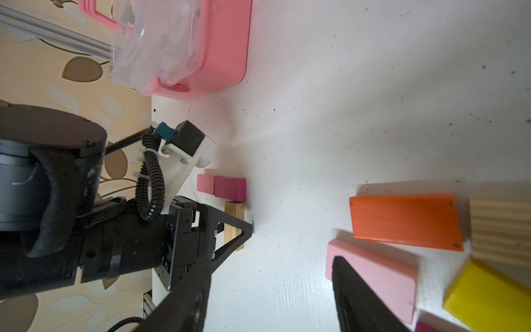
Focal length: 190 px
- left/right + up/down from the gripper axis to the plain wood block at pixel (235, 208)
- 4.8 centimetres to the left, then 7.5 centimetres down
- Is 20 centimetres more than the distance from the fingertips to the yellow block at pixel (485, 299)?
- yes
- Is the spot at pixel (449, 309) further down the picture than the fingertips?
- yes
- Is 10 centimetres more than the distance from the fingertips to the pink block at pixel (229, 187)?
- no
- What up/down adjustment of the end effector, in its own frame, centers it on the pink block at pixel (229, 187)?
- 5.7 centimetres down
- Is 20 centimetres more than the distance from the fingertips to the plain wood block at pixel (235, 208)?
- yes
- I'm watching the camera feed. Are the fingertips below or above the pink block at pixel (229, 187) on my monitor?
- below
